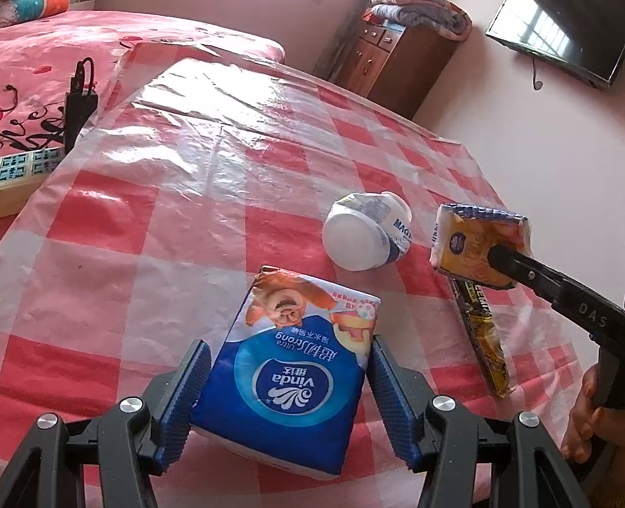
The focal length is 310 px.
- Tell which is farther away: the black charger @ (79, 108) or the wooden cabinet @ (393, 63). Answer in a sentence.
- The wooden cabinet is further away.
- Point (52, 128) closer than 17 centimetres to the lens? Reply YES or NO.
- NO.
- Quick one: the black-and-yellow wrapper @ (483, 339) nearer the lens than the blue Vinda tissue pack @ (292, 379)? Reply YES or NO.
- NO.
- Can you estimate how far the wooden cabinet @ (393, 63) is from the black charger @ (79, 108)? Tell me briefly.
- Roughly 158.5 centimetres.
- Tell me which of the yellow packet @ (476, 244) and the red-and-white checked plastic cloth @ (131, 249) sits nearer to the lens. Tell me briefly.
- Looks like the red-and-white checked plastic cloth.
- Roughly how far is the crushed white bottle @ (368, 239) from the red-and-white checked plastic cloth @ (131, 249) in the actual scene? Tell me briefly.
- Roughly 13.3 centimetres.
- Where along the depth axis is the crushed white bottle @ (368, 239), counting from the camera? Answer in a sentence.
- The depth is 18.4 centimetres.
